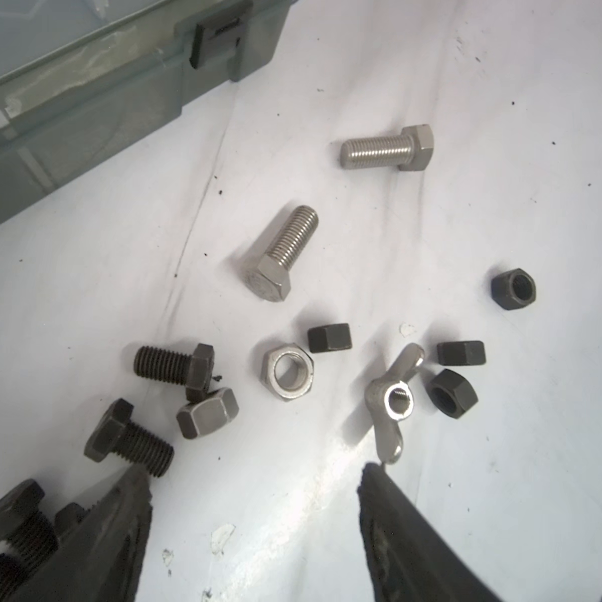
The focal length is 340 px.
Suppose the image were accidentally flipped horizontally. Would the wing nut at (392,402) then show up to the left or right of the silver hex nut at (287,371)?
A. right
B. left
B
If the picture were reflected across its vertical centre line, is the silver hex nut at (287,371) then to the left or right of the wing nut at (392,402)?
A. left
B. right
B
